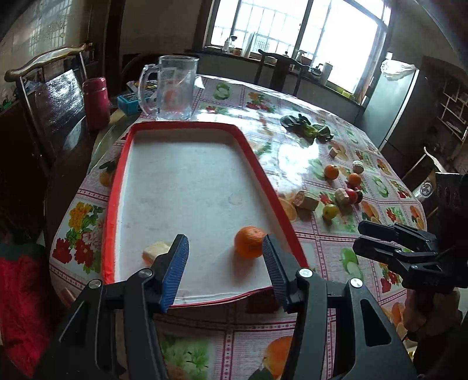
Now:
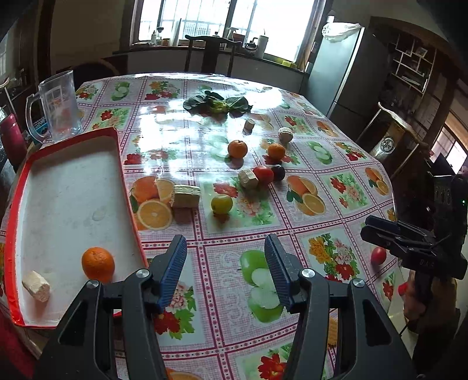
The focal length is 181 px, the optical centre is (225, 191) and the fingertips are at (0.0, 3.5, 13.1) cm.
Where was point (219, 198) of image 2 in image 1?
[330, 207]
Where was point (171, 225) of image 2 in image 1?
[297, 220]
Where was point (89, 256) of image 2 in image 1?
[251, 233]
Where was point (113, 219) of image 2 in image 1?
[251, 206]
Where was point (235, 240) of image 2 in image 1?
[336, 239]
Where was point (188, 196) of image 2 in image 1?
[312, 200]
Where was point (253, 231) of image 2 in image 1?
[346, 235]
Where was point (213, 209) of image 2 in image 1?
[324, 214]
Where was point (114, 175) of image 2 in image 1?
[241, 168]
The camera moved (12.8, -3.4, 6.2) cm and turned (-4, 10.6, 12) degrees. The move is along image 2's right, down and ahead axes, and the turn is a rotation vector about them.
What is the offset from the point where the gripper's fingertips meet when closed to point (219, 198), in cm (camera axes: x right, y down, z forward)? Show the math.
Same point in image 1: (330, 207)
Lens distortion: too large to triangulate
Depth by eye ~ 22.2 cm
Right of the camera = (x - centre x) * depth / focal length = (219 - 225) * 22.2 / 181 = -0.7 cm
Down from the camera = (y - centre y) * depth / focal length = (198 - 191) * 22.2 / 181 = 0.9 cm
From the fingertips = (right, down, depth) - fingertips = (-0.7, 0.9, 22.2) - (0.0, 3.5, 13.1) = (-0.7, -2.6, 9.1) cm
Between the fingers? no
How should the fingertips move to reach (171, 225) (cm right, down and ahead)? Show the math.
Same point in image 1: (297, 220)
Lens distortion: too large to triangulate
Depth by eye ~ 20.6 cm
Right of the camera ~ -6.4 cm
Down from the camera ~ 4.0 cm
From the fingertips = (right, down, depth) - fingertips = (-6.4, 4.0, 20.6) - (0.0, 3.5, 13.1) = (-6.4, 0.5, 7.5) cm
Between the fingers? no
